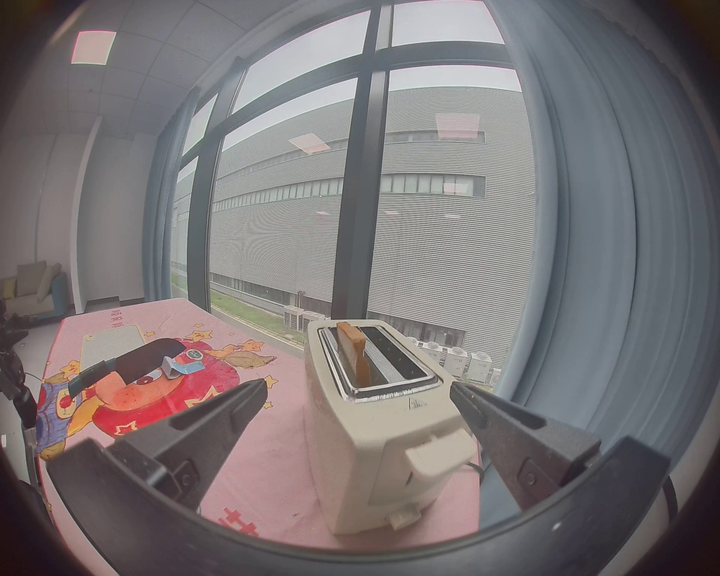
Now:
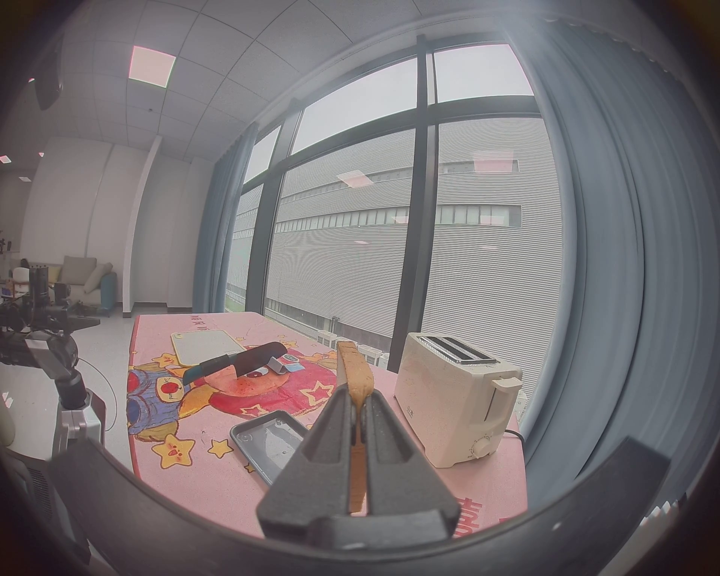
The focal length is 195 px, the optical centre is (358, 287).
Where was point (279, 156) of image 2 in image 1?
[217, 120]
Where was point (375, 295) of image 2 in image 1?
[316, 267]
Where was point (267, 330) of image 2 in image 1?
[186, 319]
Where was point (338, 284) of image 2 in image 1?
[276, 258]
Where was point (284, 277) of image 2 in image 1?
[224, 254]
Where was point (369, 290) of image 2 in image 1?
[309, 262]
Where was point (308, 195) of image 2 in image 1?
[245, 160]
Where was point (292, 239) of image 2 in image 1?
[230, 211]
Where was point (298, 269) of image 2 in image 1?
[236, 244]
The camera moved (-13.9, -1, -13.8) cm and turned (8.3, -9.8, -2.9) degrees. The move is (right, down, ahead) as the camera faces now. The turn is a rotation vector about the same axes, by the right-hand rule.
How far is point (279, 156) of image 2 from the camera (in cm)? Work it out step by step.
Same point in image 1: (217, 120)
Lens distortion: too large to triangulate
Depth by eye ≈ 165.8 cm
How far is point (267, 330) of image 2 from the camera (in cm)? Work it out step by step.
Same point in image 1: (186, 319)
Lens distortion: too large to triangulate
Depth by eye ≈ 75.3 cm
